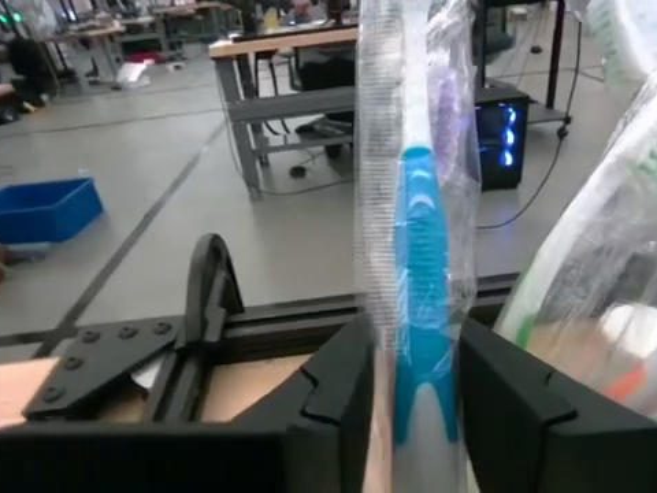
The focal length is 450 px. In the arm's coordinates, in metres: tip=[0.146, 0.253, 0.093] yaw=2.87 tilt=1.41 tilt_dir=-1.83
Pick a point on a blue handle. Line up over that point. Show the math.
Blue handle: pixel (418, 233)
Where the gripper would land: (407, 328)
Offset right in the image ≈ 0.003 m
Offset up in the image ≈ -0.001 m
Image right, in the arm's axes = (cos(yaw), sin(yaw)) = (cos(2.87), sin(2.87)) = (-0.963, 0.268)
Image up, in the arm's axes = (-sin(yaw), cos(yaw)) = (-0.268, -0.963)
Move = offset right × image right + offset up × image up = 0.003 × (-0.963, 0.268) + (-0.001) × (-0.268, -0.963) = (-0.003, 0.002) m
New position = tip + move = (0.146, 0.253) + (-0.003, 0.002) = (0.143, 0.255) m
Distance to move = √((-0.003)² + 0.002²) = 0.004 m
Already lined up (within 0.02 m)? 0.004 < 0.02, so yes
